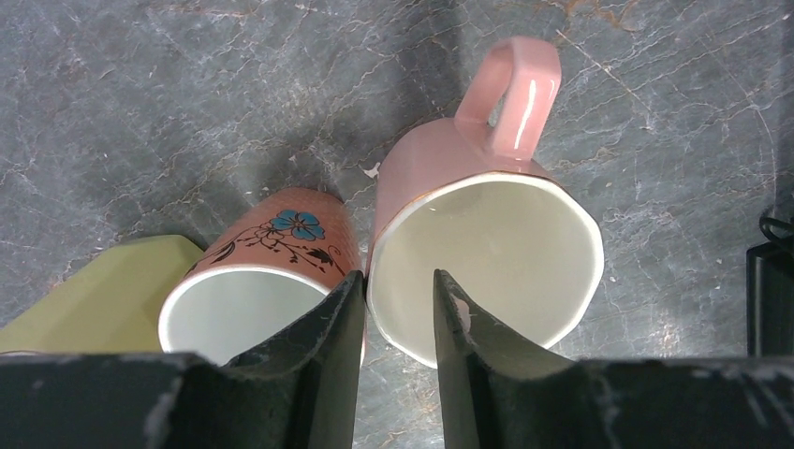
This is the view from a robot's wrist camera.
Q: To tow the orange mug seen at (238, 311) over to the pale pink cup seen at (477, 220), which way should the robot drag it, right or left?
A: Right.
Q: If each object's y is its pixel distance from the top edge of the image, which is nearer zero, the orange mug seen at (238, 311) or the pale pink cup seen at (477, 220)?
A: The pale pink cup.
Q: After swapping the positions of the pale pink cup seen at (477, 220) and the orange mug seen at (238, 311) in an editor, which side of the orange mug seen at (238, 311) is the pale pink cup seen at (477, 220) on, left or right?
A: Left.
